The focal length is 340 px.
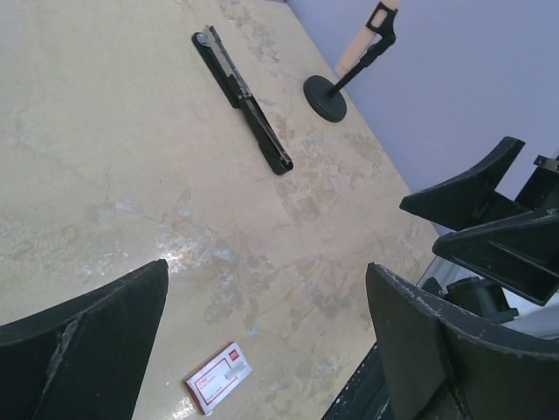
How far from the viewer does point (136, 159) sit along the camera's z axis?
42.2 centimetres

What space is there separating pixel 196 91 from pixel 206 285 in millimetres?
307

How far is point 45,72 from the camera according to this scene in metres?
0.398

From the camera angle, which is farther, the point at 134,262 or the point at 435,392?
the point at 134,262

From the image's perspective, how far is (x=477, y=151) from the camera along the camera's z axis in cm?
72.4

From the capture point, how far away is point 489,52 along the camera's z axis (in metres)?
0.650

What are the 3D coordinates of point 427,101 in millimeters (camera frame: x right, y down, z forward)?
(317, -246, 752)

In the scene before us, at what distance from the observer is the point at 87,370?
86 millimetres

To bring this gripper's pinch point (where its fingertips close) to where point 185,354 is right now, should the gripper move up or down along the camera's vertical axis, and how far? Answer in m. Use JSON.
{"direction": "down", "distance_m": 0.127}

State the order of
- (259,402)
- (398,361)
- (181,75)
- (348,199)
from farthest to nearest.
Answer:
(348,199), (181,75), (259,402), (398,361)

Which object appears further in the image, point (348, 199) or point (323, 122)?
point (323, 122)

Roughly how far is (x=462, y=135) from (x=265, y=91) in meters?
0.435

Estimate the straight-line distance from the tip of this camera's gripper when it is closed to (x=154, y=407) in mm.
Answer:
266

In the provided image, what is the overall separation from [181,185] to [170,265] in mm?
111

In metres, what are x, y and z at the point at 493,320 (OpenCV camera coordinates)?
(0.300, 0.155, 0.486)

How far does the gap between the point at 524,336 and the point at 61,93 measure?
485mm

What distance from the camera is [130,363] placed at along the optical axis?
0.111 meters

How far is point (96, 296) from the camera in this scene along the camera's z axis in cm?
9.9

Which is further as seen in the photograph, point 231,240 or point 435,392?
point 231,240

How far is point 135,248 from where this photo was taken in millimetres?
376

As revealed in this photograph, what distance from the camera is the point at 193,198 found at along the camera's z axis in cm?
44.8

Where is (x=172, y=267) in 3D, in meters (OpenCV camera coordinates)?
(-0.130, 0.063, 0.392)

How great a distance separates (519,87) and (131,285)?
2.529 feet

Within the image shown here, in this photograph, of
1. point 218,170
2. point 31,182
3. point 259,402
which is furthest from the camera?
point 218,170

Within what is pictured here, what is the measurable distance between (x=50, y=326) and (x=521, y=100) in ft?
2.621

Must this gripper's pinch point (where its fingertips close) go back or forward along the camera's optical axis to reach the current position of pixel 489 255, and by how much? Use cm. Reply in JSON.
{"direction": "forward", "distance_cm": 8.8}

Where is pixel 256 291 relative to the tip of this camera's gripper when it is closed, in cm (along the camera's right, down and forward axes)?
(-2.9, 7.9, 29.7)
